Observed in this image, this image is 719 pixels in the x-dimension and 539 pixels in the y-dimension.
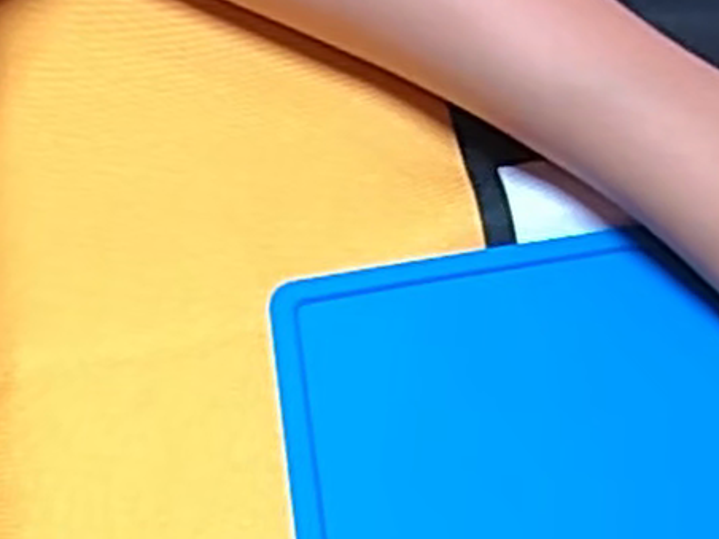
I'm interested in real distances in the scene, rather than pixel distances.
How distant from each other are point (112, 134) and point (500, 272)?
0.344 feet

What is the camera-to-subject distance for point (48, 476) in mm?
263

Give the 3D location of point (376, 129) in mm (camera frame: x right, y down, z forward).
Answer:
(4, -36, 304)

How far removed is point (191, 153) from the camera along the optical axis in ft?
0.997

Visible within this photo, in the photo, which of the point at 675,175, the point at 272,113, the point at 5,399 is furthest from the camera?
the point at 272,113

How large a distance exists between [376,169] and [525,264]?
47 mm

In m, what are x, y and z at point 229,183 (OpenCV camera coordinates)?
(-0.031, -0.021, 0.298)

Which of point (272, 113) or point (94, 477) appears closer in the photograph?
point (94, 477)

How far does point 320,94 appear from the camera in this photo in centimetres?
31.1

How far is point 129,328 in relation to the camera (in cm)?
28.0

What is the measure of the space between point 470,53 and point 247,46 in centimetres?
7.8

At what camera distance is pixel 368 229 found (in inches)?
11.35

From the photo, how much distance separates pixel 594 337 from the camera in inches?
10.75

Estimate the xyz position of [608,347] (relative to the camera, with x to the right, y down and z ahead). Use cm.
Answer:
(5.8, 1.8, 27.2)

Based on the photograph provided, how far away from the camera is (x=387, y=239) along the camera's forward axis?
28.7cm

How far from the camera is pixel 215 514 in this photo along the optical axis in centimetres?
25.6

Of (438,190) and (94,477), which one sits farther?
(438,190)

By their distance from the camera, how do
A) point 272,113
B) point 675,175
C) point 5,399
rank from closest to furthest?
point 675,175 → point 5,399 → point 272,113

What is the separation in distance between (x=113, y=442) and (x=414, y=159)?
0.096 m

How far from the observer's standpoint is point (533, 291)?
276 millimetres

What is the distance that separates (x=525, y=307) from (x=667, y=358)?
1.37 inches

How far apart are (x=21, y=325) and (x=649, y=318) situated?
0.467 ft

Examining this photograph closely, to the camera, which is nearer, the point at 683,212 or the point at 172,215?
the point at 683,212
